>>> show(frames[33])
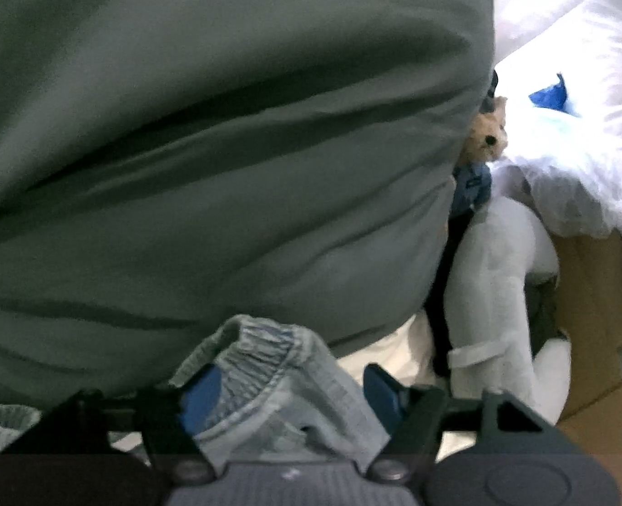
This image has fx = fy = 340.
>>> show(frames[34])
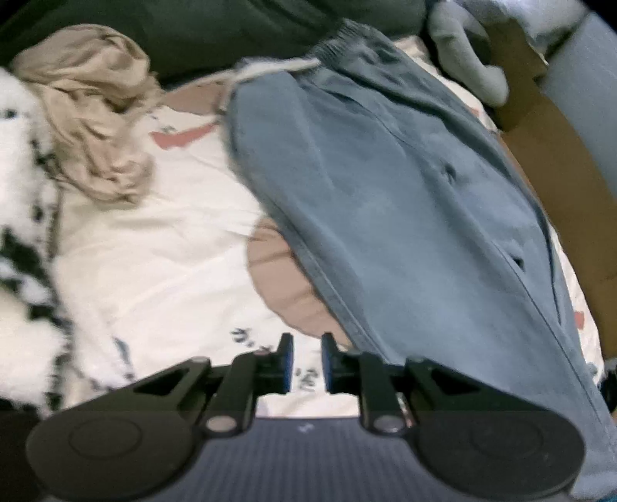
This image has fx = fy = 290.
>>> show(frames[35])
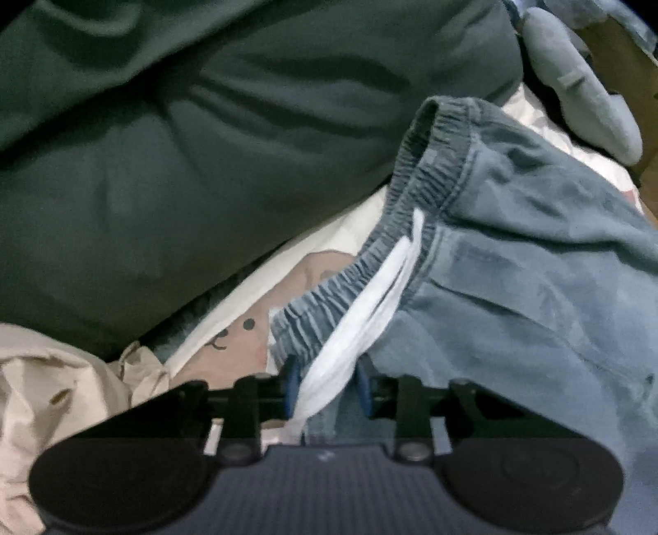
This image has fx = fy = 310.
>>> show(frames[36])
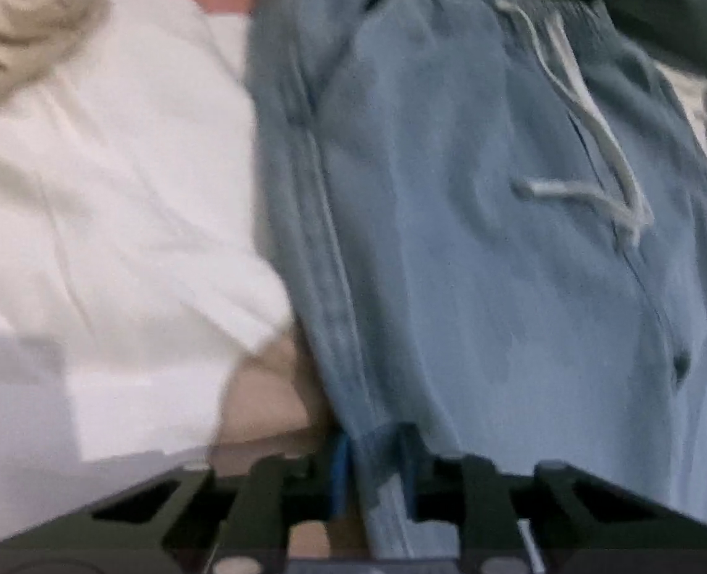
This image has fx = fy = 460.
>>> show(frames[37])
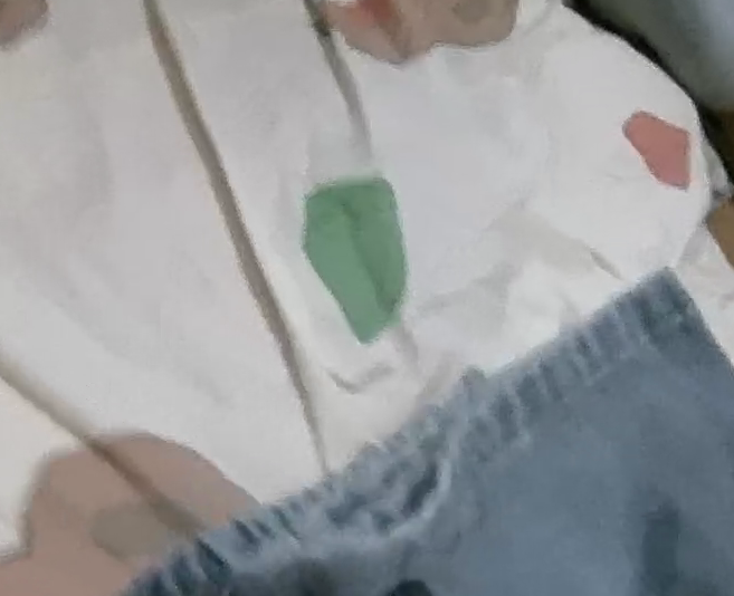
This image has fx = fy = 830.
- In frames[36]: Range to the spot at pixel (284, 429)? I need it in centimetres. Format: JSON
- {"estimate_cm": 14.6}
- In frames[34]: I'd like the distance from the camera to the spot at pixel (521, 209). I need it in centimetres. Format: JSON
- {"estimate_cm": 43.7}
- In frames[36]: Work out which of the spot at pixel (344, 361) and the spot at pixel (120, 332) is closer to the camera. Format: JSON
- {"estimate": "spot at pixel (120, 332)"}
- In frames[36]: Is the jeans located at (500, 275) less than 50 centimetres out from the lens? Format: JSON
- {"estimate": true}
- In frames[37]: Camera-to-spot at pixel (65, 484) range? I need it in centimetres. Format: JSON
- {"estimate_cm": 22.6}
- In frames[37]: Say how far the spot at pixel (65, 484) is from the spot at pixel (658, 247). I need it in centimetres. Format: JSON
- {"estimate_cm": 36.6}
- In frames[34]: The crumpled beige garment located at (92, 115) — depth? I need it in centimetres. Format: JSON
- {"estimate_cm": 20.4}
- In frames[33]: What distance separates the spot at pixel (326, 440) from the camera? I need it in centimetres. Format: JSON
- {"estimate_cm": 20.2}
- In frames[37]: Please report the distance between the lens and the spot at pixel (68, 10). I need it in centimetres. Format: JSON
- {"estimate_cm": 35.0}
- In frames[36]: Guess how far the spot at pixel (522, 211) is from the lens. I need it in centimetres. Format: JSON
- {"estimate_cm": 21.9}
